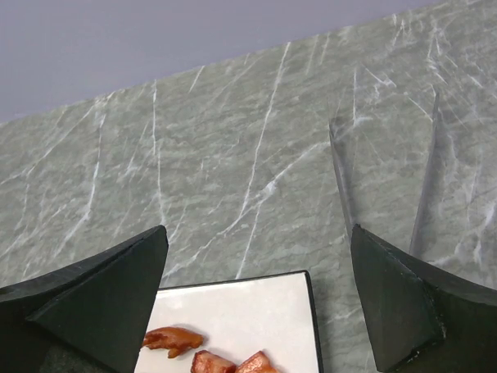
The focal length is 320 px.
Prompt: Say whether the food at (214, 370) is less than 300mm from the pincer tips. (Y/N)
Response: Y

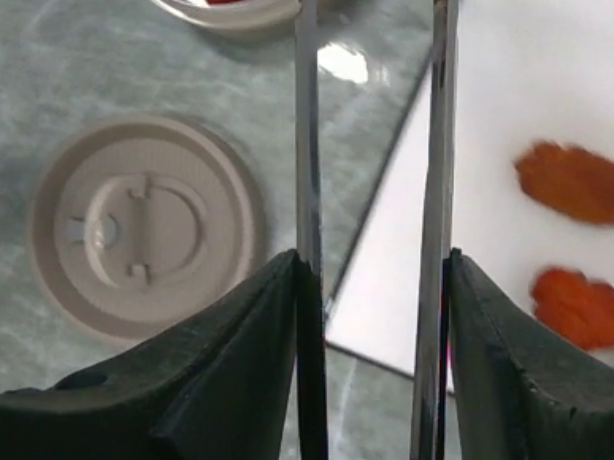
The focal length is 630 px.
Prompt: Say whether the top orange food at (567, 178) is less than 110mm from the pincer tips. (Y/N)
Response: N

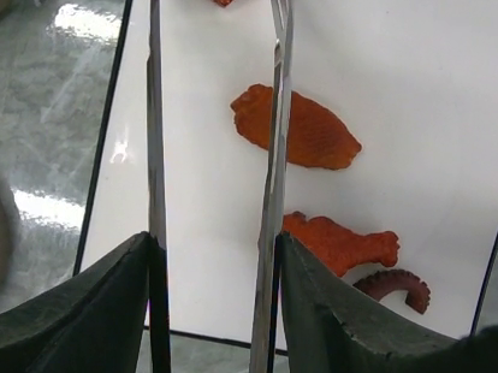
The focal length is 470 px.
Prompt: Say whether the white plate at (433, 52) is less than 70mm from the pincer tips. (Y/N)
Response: N

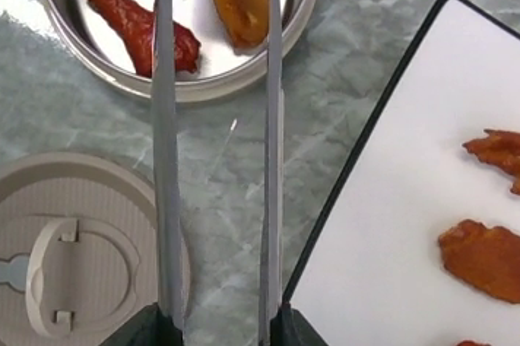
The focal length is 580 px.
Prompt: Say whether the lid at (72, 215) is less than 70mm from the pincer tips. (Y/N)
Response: N

